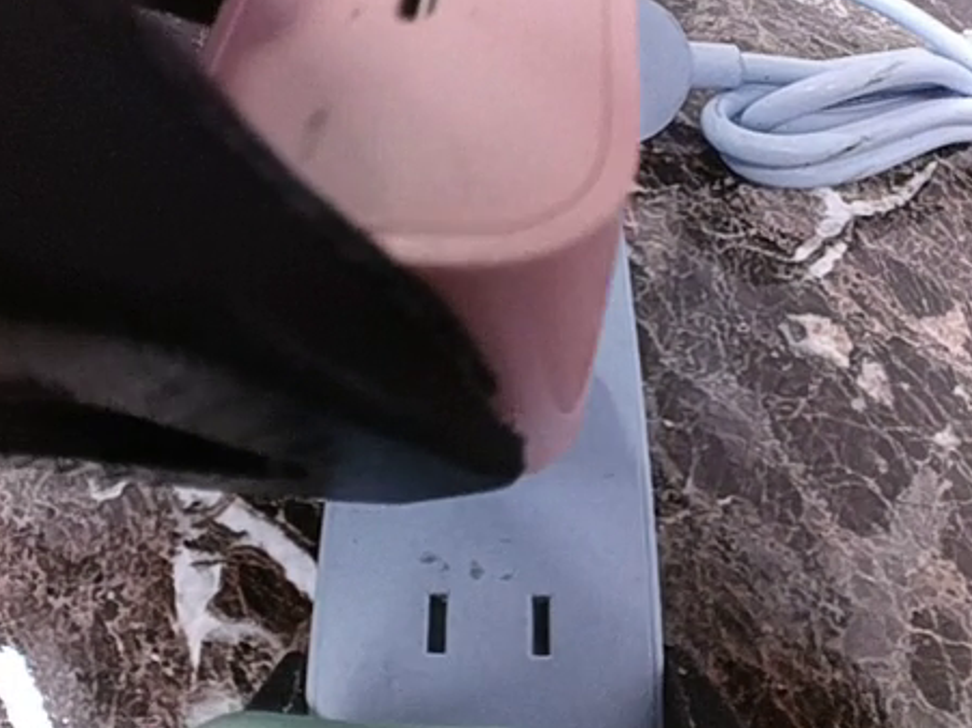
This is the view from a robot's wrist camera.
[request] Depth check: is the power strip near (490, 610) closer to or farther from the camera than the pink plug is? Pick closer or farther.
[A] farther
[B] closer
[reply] [A] farther
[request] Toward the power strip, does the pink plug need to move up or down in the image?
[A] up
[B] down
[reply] [B] down
